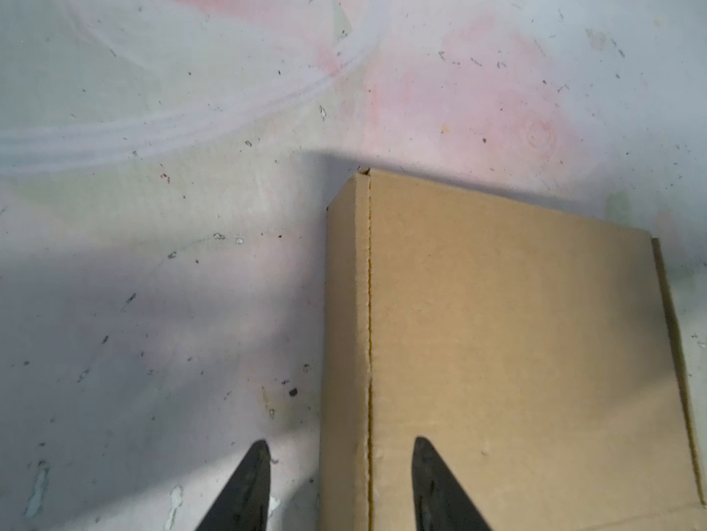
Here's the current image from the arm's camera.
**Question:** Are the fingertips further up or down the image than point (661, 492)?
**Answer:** up

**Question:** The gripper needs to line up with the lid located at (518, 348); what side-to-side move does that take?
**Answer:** right: 8.4 centimetres

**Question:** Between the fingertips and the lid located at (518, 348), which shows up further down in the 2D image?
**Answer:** the fingertips

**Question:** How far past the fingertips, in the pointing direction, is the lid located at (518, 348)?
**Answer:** 5.7 centimetres

